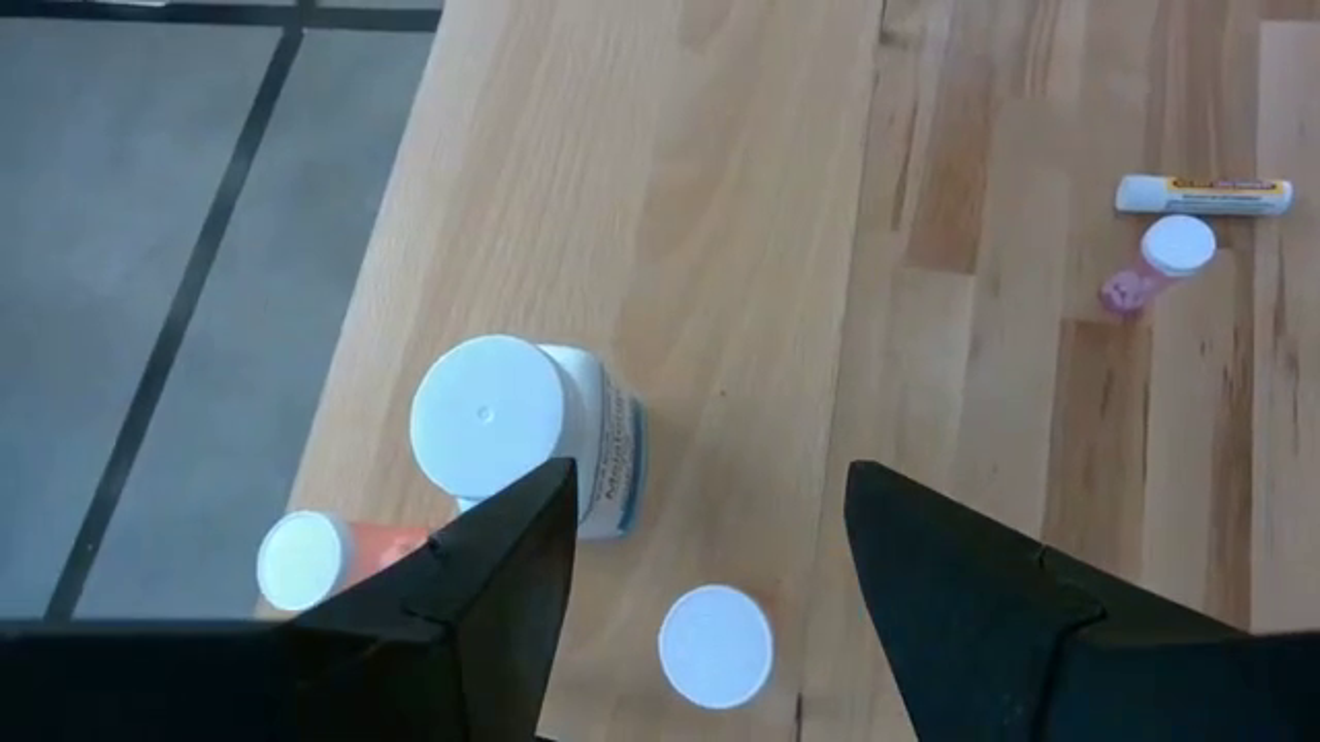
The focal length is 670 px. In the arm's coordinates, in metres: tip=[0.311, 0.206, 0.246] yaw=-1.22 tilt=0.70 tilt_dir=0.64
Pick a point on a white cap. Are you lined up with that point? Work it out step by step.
White cap: pixel (716, 639)
Spot straight below the gripper: (779, 541)
Gap right in the picture: about -0.011 m
Gap up in the picture: about -0.026 m
Picture right, in the arm's axes = (cos(yaw), sin(yaw)) = (cos(-1.22), sin(-1.22)) = (0.344, -0.939)
Picture up, in the arm's axes = (-sin(yaw), cos(yaw)) = (0.939, 0.344)
Move = gap right * picture right + gap up * picture up = -0.011 * (0.344, -0.939) + (-0.026) * (0.939, 0.344) = (-0.028, 0.001) m
Target = tip + move = (0.311, 0.206) + (-0.028, 0.001) = (0.283, 0.207) m
Length of the move = sqrt((-0.028)^2 + 0.001^2) = 0.028 m
Lined up (within 0.02 m)? 0.028 >= 0.02, so no
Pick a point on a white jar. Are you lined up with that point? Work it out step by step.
White jar: pixel (520, 402)
Spot straight below the gripper: (779, 541)
Gap right in the picture: about -0.051 m
Gap up in the picture: about 0.025 m
Picture right, in the arm's axes = (cos(yaw), sin(yaw)) = (cos(-1.22), sin(-1.22)) = (0.344, -0.939)
Picture up, in the arm's axes = (-sin(yaw), cos(yaw)) = (0.939, 0.344)
Move = gap right * picture right + gap up * picture up = -0.051 * (0.344, -0.939) + 0.025 * (0.939, 0.344) = (0.006, 0.056) m
Target = tip + move = (0.311, 0.206) + (0.006, 0.056) = (0.317, 0.262) m
Length of the move = sqrt(0.006^2 + 0.056^2) = 0.056 m
Lined up (within 0.02 m)? 0.056 >= 0.02, so no
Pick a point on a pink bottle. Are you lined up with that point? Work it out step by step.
Pink bottle: pixel (1180, 235)
Spot straight below the gripper: (779, 541)
Gap right in the picture: about 0.178 m
Gap up in the picture: about 0.135 m
Picture right, in the arm's axes = (cos(yaw), sin(yaw)) = (cos(-1.22), sin(-1.22)) = (0.344, -0.939)
Picture up, in the arm's axes = (-sin(yaw), cos(yaw)) = (0.939, 0.344)
Move = gap right * picture right + gap up * picture up = 0.178 * (0.344, -0.939) + 0.135 * (0.939, 0.344) = (0.188, -0.121) m
Target = tip + move = (0.311, 0.206) + (0.188, -0.121) = (0.499, 0.085) m
Length of the move = sqrt(0.188^2 + (-0.121)^2) = 0.224 m
Lined up (within 0.02 m)? 0.224 >= 0.02, so no
